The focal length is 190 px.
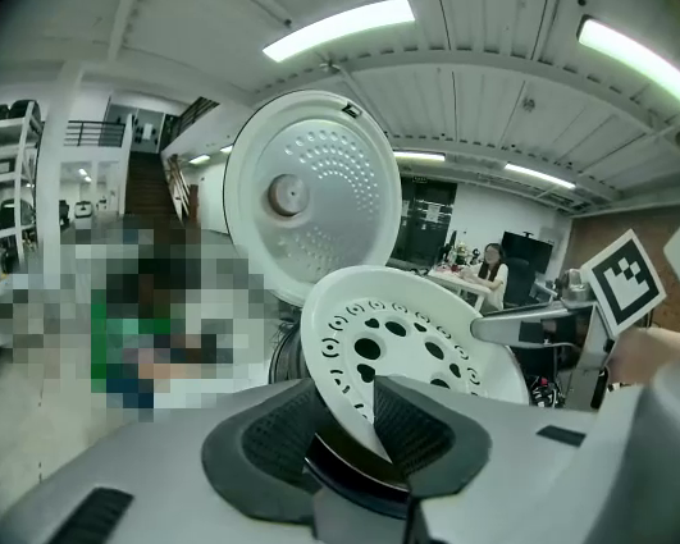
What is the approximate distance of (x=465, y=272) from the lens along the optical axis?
1.818 m

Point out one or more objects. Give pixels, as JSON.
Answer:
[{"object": "steamer tray", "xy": [407, 342]}]

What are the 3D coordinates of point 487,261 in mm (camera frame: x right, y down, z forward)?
(1505, -123, 1694)

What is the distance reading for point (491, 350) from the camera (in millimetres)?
170

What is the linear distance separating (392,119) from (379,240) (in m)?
3.438

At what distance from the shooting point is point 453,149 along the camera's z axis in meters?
2.762

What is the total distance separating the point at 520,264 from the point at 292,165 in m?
2.751

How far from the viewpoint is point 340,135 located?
0.215 meters

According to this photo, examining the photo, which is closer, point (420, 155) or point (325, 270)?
point (325, 270)

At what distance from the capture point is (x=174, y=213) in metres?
3.902

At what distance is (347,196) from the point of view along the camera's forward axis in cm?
25.1

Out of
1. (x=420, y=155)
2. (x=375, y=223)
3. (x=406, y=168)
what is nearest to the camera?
(x=375, y=223)

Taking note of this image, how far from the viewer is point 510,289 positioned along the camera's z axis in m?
1.874

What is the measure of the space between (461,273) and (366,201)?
6.543 ft

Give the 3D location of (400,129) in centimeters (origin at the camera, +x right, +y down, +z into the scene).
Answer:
(102.8, -250.4, 290.1)

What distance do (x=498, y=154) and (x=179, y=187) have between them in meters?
6.666

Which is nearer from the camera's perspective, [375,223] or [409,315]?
[409,315]

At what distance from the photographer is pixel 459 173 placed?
367.7 cm
